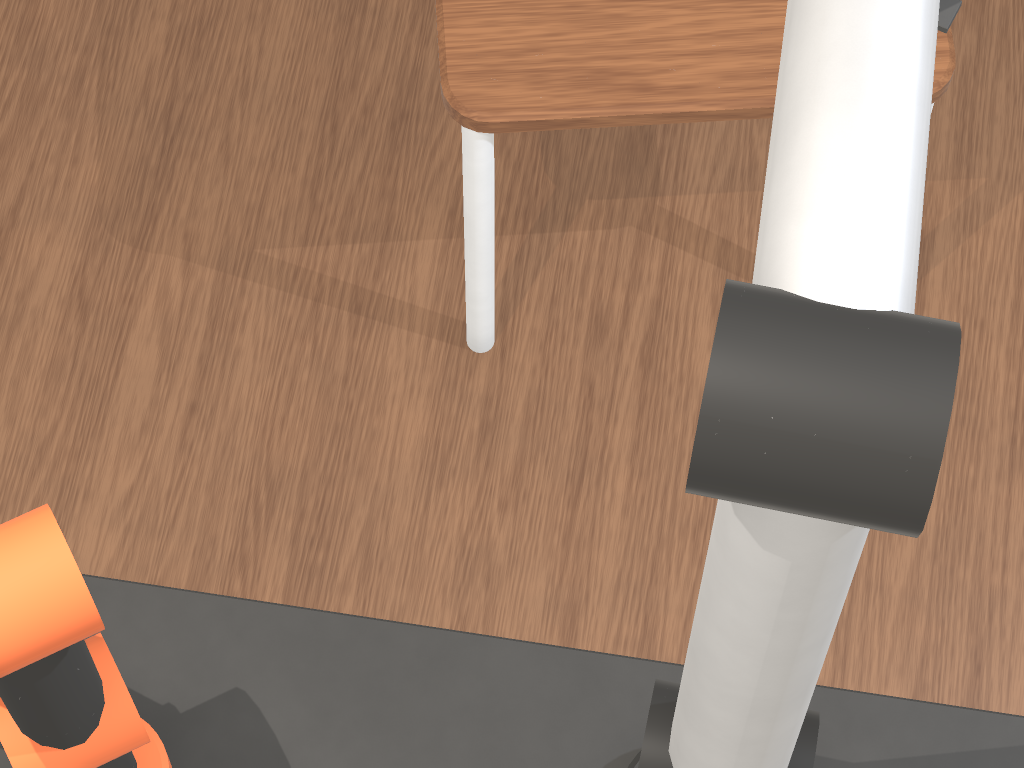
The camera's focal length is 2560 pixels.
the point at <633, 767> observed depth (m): 1.61
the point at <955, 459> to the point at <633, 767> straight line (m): 0.99
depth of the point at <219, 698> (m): 1.66
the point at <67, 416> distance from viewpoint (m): 2.53
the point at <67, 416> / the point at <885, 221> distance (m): 1.57
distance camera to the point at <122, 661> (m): 1.67
